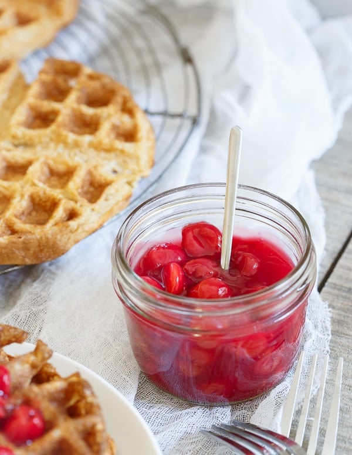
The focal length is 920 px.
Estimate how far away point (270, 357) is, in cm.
37.3
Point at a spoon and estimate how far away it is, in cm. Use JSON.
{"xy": [230, 195], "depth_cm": 37.1}
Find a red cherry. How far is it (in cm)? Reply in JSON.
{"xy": [160, 257], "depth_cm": 39.0}
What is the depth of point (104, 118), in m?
0.52
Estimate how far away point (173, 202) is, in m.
0.42
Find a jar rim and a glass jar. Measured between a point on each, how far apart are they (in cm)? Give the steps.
Jar rim: pixel (227, 302), depth ~ 34.9 cm
Glass jar: pixel (214, 326), depth ~ 35.4 cm
Offset in the image plane ~ 1.1 cm
Depth offset = 35.4 - 34.9 = 0.5 cm
Straight-line distance = sqrt(offset in the image plane**2 + depth offset**2) = sqrt(1.1**2 + 0.5**2) = 1.2 cm
